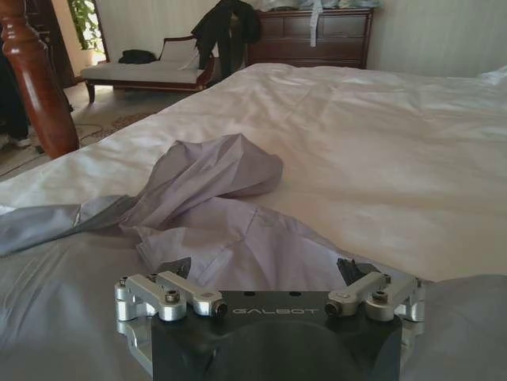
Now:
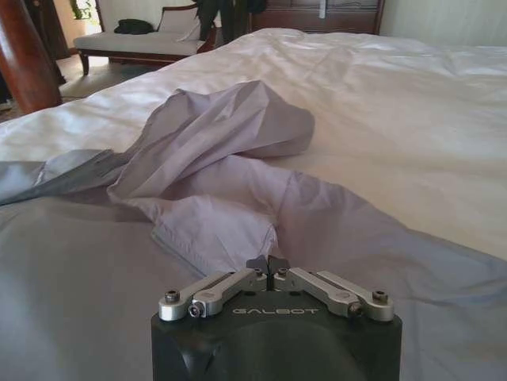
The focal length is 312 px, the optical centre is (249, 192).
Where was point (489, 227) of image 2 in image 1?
[401, 247]
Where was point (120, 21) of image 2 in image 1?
[124, 52]
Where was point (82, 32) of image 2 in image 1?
[88, 61]
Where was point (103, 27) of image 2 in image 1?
[108, 57]
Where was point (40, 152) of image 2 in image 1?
[71, 194]
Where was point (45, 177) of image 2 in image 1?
[81, 218]
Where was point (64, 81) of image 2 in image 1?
[72, 109]
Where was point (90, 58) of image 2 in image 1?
[96, 87]
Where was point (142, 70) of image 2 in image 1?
[145, 96]
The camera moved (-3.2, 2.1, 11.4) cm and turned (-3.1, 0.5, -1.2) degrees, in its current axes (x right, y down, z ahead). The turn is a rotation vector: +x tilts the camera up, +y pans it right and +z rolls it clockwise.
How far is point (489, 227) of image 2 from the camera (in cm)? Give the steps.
Same point in image 1: (401, 247)
Lens distortion: small
Without the rotation = (401, 247) rotated by (3.1, -0.5, 1.2) degrees = (395, 233)
Disparity in x = 395 - 489 = -94 px
Pixels from centre = 395 - 249 = 146 px
Depth = (focal length * move right - pixels from centre * move ahead) / disparity = (312 * (-3.2) - 146 * 11.4) / (-94) = (-998.4 - 1664.4) / (-94) = -2662.8 / (-94) = 28.3 cm
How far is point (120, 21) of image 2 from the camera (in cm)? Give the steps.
Same point in image 1: (124, 52)
Lens distortion: small
Without the rotation = (124, 52) rotated by (3.1, -0.5, 1.2) degrees = (121, 28)
Disparity in y = 28 - 21 = 7 px, too small to triangulate
Estimated depth ~ 365.9 cm
